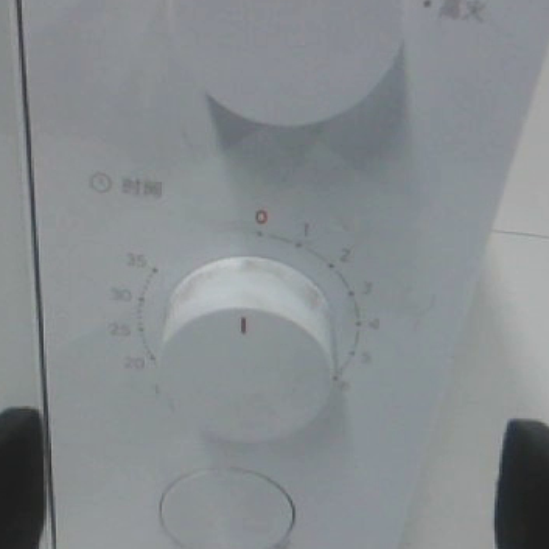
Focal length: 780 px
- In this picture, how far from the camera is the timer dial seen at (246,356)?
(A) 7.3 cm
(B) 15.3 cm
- (B)
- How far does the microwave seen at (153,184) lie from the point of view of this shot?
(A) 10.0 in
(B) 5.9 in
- (B)
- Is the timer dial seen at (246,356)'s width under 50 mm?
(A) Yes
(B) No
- (A)
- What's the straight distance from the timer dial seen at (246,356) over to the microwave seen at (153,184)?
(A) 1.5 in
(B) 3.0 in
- (A)
